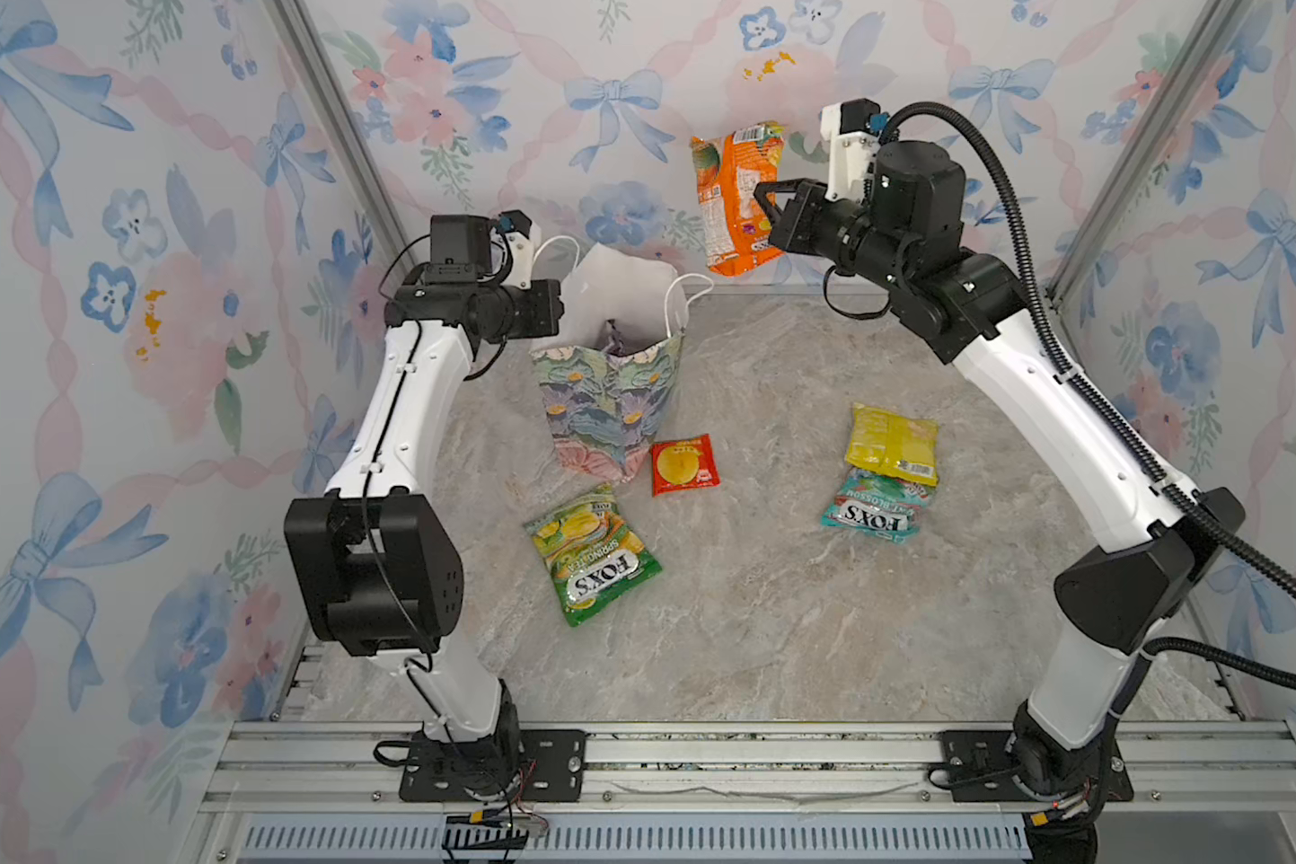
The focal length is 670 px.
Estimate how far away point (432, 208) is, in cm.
113.2
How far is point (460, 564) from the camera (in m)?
0.53
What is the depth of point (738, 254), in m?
0.75
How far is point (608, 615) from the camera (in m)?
0.86
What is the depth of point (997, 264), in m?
0.54
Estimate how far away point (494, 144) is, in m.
1.04
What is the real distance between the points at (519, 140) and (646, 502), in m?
0.59
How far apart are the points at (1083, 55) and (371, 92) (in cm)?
101.3
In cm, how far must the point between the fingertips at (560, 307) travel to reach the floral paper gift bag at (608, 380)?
12.4
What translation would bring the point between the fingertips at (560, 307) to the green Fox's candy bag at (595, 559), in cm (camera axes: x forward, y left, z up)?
1.0, -4.4, -33.0
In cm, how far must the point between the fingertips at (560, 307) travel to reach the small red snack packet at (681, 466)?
29.6
